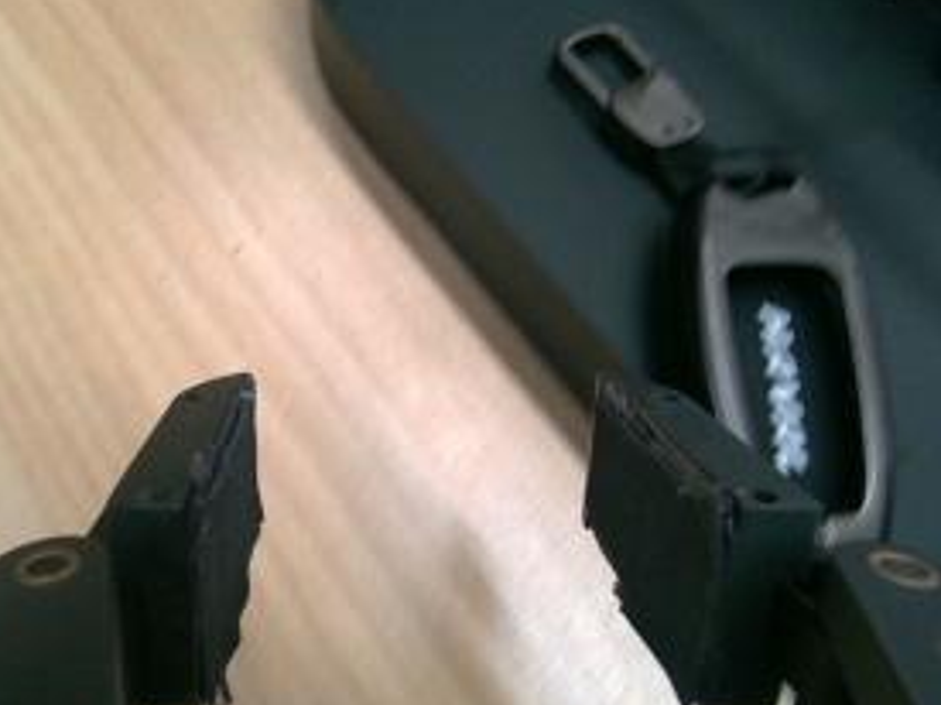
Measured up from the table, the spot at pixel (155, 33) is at 0.0 cm.
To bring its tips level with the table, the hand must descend 5.0 cm.
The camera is 15.8 cm above the table.
